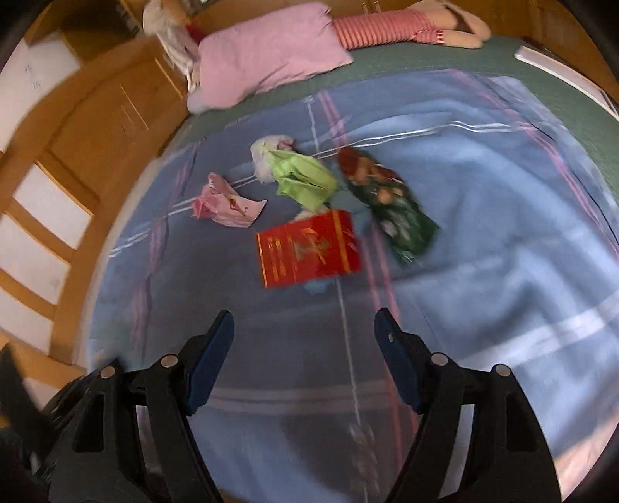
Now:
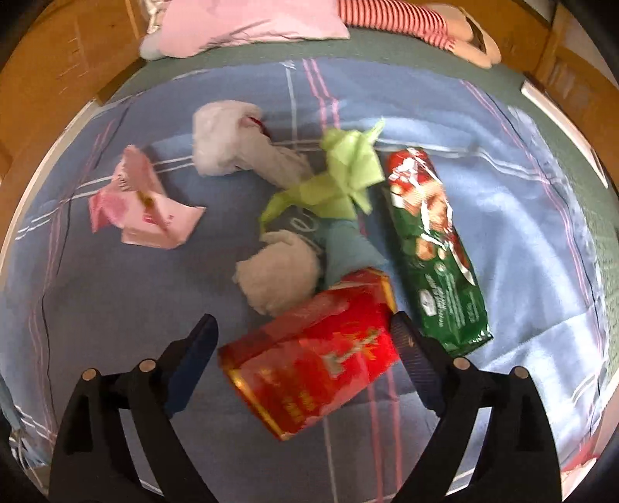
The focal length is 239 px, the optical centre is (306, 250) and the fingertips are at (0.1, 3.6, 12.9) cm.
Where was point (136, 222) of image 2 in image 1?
[226, 209]
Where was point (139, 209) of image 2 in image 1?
[227, 202]
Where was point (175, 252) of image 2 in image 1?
[250, 227]
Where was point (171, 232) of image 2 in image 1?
[247, 216]
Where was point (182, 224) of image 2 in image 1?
[253, 211]
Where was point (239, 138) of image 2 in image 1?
[278, 158]
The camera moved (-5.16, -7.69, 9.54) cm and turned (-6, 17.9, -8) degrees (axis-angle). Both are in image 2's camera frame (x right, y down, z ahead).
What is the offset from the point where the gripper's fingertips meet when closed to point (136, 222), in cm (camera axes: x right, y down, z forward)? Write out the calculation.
Same point in image 1: (226, 209)
Lens distortion: large, but it mostly cancels out here
Corrected for the turn = (226, 209) rotated by (6, -17.9, 8) degrees = (136, 154)
Disparity in y = 154 − 222 = -68 px
Pixels from centre = 154 − 250 = -96 px
Depth = (focal length × move down − pixels from centre × move ahead) ÷ disparity = (239 × (-7.69) − (-96) × 9.54) ÷ (-68) = (-1837.91 − (-915.84)) ÷ (-68) = -922.07 ÷ (-68) = 13.6 cm
Right of the camera ≈ -12.0 cm
Down from the camera ≈ -2.0 cm
From the fingertips = (right, down, depth) − fingertips = (-12.0, -2.0, 13.6) − (0.1, 3.6, 12.9) = (-12.1, -5.6, 0.7) cm
Is that point where the fingertips would close? no
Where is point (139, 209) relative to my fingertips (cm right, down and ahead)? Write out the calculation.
Same point in image 1: (227, 202)
Lens distortion: large, but it mostly cancels out here
Corrected for the turn = (227, 202) rotated by (6, -17.9, 8) degrees = (139, 145)
Disparity in y = 145 − 209 = -64 px
Pixels from centre = 145 − 250 = -105 px
Depth = (focal length × move down − pixels from centre × move ahead) ÷ disparity = (239 × (-7.69) − (-105) × 9.54) ÷ (-64) = (-1837.91 − (-1001.7)) ÷ (-64) = -836.21 ÷ (-64) = 13.1 cm
Right of the camera ≈ -11.4 cm
Down from the camera ≈ -2.8 cm
From the fingertips = (right, down, depth) − fingertips = (-11.4, -2.8, 13.1) − (0.1, 3.6, 12.9) = (-11.5, -6.4, 0.2) cm
Is that point where the fingertips would close? no
